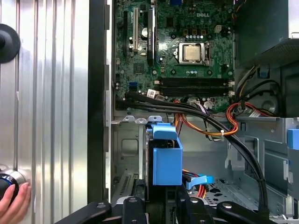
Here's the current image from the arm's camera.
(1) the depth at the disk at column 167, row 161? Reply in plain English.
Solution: 0.123 m.
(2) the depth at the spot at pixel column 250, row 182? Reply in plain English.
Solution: 0.319 m.
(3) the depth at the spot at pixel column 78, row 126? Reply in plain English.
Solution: 0.390 m.
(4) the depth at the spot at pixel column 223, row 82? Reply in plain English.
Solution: 0.376 m.
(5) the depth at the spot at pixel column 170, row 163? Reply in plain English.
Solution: 0.123 m.
